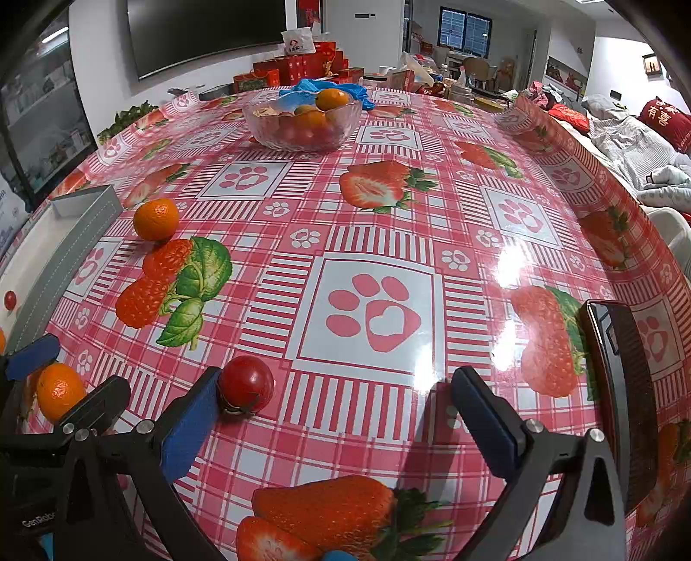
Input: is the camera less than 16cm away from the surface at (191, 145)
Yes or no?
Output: no
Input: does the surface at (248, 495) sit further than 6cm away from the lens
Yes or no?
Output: yes
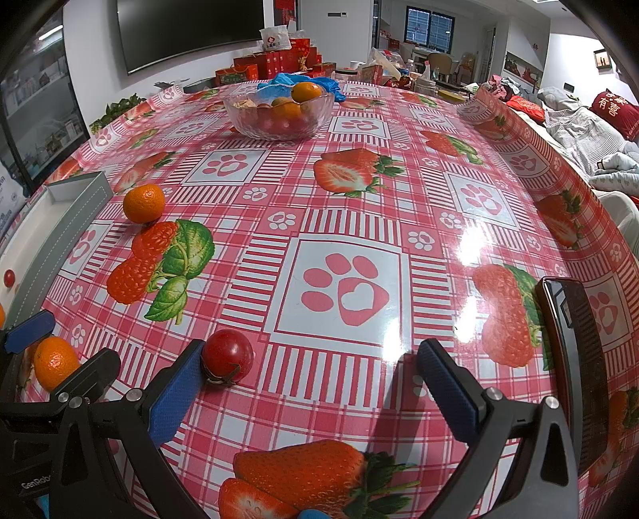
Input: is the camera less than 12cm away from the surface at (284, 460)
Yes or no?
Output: yes
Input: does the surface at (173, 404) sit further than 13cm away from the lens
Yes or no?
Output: no
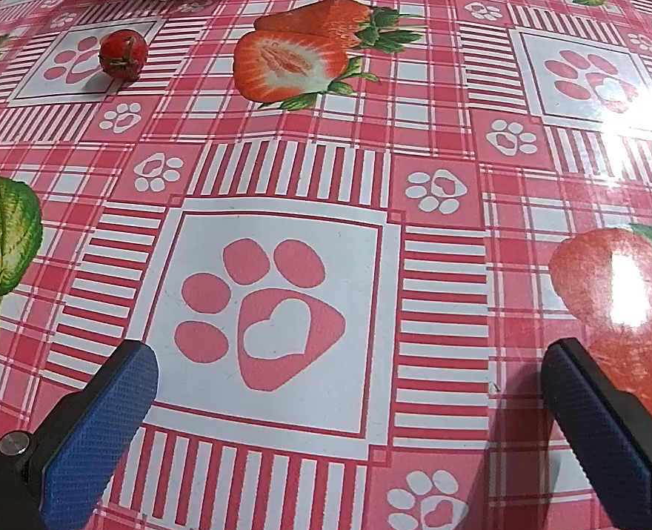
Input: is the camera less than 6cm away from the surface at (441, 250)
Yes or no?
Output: no
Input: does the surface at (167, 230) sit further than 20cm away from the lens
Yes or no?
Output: no
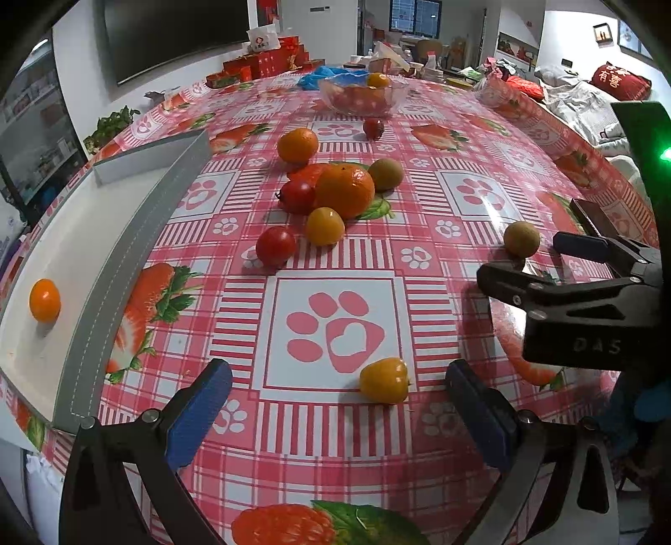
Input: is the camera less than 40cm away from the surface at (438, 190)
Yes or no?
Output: yes
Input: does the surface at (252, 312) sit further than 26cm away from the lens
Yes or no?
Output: no
